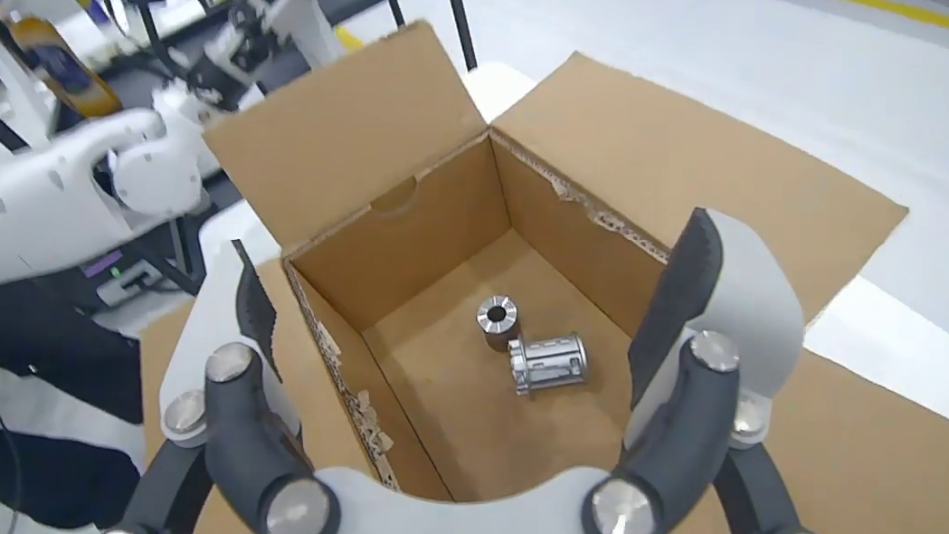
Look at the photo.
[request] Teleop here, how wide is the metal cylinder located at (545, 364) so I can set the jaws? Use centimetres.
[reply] 4.0 centimetres
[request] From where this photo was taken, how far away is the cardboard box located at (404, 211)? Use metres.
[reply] 0.435 metres
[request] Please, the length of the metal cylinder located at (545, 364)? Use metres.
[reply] 0.066 metres
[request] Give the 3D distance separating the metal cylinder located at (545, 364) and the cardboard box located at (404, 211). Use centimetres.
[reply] 19.2 centimetres
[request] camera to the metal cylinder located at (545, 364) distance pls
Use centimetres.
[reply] 39.3 centimetres
